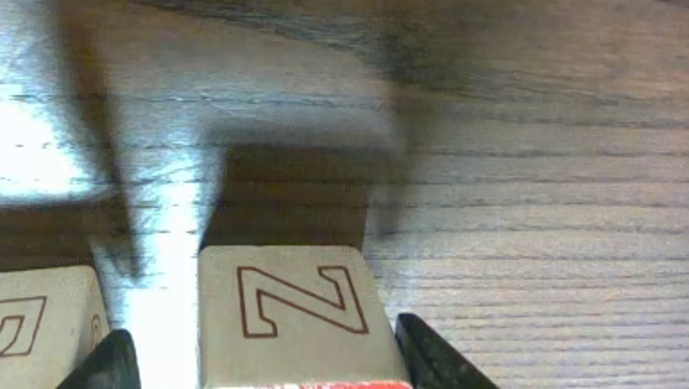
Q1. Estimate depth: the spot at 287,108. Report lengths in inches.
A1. Approx. 3.5 in

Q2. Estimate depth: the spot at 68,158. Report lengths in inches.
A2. Approx. 3.4 in

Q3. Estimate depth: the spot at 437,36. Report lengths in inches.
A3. Approx. 3.5 in

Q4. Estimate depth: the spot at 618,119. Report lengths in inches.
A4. Approx. 4.2 in

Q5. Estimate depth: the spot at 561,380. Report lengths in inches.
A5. Approx. 5.7 in

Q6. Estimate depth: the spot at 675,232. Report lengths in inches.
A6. Approx. 4.9 in

